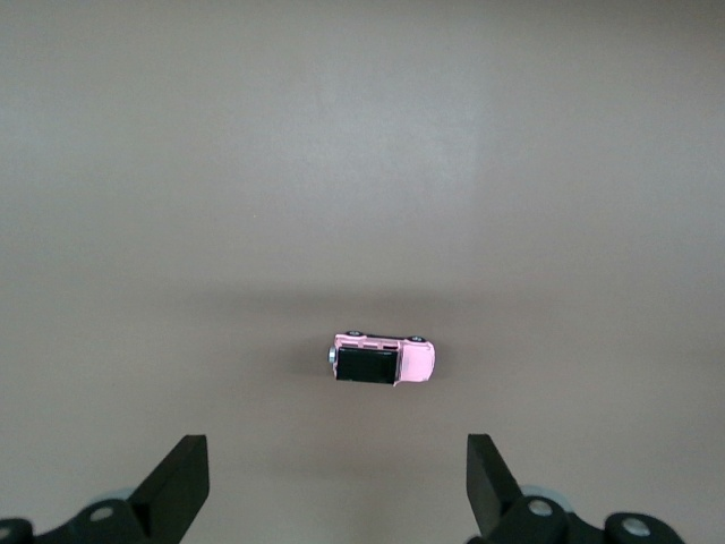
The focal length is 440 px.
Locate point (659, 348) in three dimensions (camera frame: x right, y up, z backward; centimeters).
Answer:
(38.3, -9.3, -56.8)

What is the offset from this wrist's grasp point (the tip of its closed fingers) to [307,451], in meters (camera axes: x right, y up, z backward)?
(-0.069, -0.173, -0.426)

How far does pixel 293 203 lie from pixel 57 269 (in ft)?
1.026

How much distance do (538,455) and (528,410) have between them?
0.067 m

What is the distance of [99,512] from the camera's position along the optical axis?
0.341 ft

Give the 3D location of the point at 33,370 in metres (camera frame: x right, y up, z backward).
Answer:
(-0.437, -0.122, -0.571)

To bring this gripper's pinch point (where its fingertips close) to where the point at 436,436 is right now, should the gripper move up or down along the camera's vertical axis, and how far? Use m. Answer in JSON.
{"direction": "down", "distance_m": 0.152}

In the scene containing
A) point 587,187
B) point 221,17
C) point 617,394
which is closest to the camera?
point 221,17

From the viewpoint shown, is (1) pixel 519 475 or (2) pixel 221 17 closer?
(2) pixel 221 17

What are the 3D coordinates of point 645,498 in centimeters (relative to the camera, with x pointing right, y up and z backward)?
(38.6, -30.6, -60.3)

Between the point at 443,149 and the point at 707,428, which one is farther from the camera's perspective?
the point at 707,428

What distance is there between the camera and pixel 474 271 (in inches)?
21.67

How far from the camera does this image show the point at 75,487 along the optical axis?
0.598 m

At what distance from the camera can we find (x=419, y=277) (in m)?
0.552

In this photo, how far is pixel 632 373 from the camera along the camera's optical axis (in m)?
0.573

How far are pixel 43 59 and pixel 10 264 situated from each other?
252 mm

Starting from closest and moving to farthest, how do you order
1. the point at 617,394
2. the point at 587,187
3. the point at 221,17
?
the point at 221,17 → the point at 587,187 → the point at 617,394

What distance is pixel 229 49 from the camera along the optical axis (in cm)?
50.7

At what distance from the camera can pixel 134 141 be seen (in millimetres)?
524

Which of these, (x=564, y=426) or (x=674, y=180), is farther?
(x=564, y=426)

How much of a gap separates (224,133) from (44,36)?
229 mm

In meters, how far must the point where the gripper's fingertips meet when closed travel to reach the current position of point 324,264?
0.394

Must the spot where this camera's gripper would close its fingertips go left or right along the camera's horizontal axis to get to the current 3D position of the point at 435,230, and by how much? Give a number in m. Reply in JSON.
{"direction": "right", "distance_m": 0.096}

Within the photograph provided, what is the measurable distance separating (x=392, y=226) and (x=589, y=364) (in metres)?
0.316

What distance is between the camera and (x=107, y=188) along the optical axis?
1.749 ft

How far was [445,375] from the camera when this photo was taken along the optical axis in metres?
0.573

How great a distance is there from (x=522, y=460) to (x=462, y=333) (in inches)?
7.86
